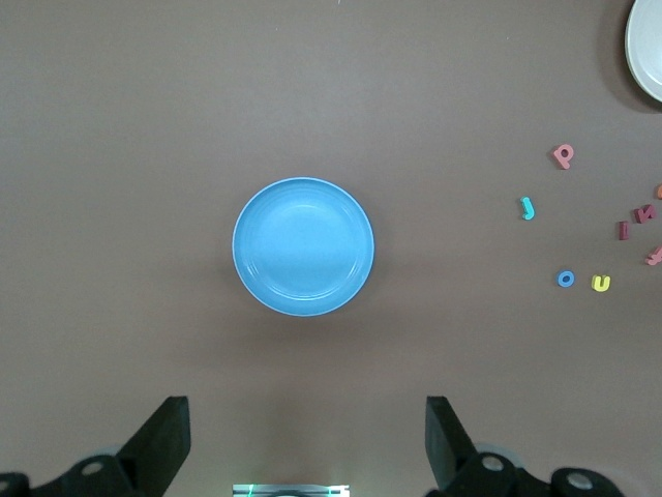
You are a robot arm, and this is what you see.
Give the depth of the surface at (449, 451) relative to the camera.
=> About 0.117 metres
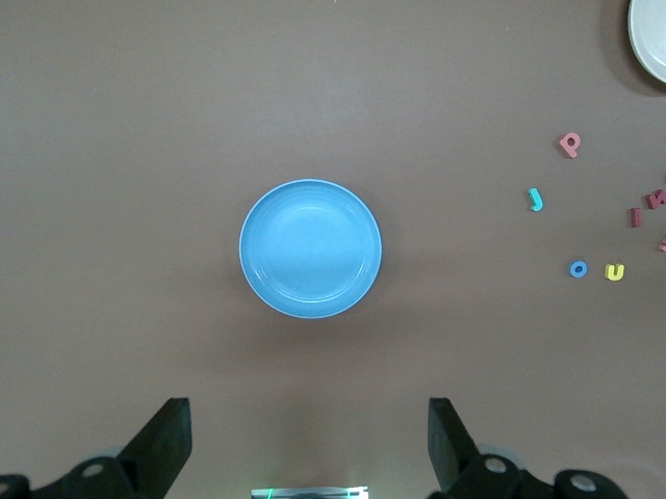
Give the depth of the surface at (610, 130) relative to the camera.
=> About 0.559 metres
